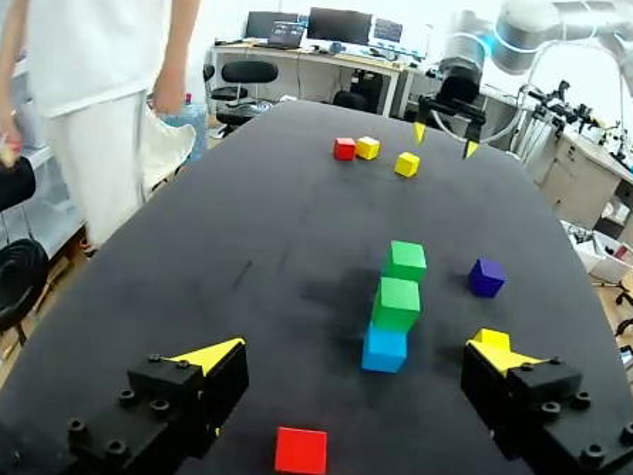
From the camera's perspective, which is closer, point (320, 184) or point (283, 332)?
point (283, 332)

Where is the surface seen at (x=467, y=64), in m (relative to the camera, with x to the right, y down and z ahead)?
(0.283, -0.340, 0.458)

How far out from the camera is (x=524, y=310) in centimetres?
28.5

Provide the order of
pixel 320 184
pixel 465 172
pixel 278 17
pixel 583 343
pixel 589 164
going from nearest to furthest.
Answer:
1. pixel 583 343
2. pixel 320 184
3. pixel 465 172
4. pixel 589 164
5. pixel 278 17

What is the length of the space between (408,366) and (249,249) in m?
0.20

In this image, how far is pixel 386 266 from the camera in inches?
10.86

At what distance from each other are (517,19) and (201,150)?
1877 millimetres

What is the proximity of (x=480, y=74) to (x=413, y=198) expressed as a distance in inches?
10.94

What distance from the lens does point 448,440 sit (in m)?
0.18

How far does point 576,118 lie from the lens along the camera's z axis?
55.19 inches

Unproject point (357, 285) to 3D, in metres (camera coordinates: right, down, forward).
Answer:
(0.042, 0.049, 0.303)

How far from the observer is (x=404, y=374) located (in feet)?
0.75

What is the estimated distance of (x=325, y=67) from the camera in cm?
255.4

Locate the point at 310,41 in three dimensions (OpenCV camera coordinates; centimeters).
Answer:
(-11.6, -196.8, 256.8)

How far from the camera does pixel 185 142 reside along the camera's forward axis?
4.334 feet

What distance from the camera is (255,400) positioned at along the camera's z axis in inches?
7.99

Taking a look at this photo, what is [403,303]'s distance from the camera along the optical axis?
0.21 meters

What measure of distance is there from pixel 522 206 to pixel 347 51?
2.55 m

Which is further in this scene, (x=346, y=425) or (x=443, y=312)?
(x=443, y=312)

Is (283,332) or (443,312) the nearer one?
(283,332)

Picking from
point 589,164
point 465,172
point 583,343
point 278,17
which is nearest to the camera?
point 583,343

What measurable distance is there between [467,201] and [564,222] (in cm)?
177.0

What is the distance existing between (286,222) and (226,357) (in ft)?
0.93
